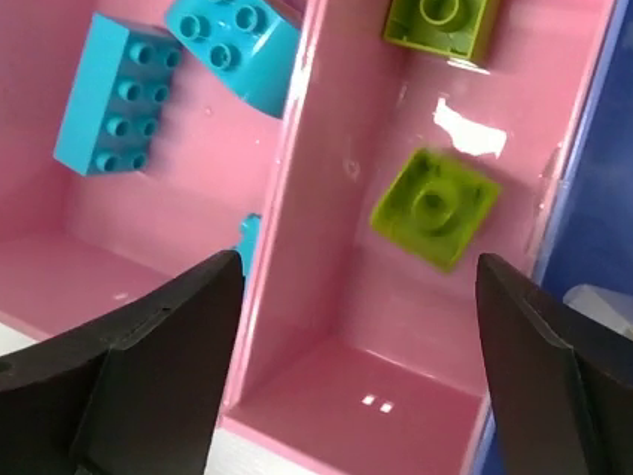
Moving the square yellow-green brick at (437, 201) which way, left or right, would make it more off-centre in the picture? right
Scanning this image left to right, as in English, would you reach the square yellow-green brick at (437, 201) before or after the centre? after
